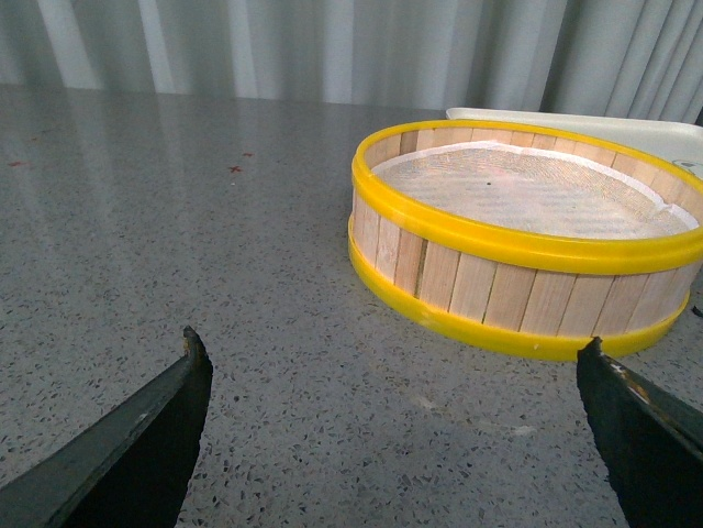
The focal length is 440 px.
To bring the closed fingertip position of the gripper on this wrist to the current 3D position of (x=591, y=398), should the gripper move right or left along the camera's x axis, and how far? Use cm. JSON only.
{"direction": "right", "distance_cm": 4.3}

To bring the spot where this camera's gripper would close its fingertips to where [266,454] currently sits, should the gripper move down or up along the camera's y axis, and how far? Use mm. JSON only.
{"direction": "down", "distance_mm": 50}

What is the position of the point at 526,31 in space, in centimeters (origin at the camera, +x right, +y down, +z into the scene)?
(26.2, -35.6, 64.8)

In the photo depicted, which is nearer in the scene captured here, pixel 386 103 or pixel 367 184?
pixel 367 184

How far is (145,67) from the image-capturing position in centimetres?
73.3

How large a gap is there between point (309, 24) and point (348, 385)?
2.146ft

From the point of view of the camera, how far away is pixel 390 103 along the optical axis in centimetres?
74.4

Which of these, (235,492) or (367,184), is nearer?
(235,492)

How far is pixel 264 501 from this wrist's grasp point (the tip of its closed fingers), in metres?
0.088

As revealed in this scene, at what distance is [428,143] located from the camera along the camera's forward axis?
14.39 inches

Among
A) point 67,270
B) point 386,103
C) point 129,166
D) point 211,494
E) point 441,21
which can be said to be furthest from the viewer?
point 386,103

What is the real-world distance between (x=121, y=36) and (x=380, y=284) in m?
0.724

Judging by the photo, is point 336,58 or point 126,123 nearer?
point 126,123

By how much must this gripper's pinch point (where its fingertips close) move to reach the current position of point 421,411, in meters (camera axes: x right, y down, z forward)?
(0.022, 0.040, 0.088)

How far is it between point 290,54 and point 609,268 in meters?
0.659

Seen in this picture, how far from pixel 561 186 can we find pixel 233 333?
0.283 metres

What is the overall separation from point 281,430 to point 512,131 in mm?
313

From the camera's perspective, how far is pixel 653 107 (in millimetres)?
699

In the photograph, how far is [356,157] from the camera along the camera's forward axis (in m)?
0.274

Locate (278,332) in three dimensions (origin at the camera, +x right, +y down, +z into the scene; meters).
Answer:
(-0.038, 0.032, 0.229)

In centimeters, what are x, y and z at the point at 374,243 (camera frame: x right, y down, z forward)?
(1.3, -1.5, 25.1)

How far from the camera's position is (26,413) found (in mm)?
180

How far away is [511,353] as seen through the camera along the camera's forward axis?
0.223 metres

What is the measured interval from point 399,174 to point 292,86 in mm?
478

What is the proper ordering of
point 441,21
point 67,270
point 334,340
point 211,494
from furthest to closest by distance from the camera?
point 441,21 → point 67,270 → point 334,340 → point 211,494

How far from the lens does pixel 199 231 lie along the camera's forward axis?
0.322 m

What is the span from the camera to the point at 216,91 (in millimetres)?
750
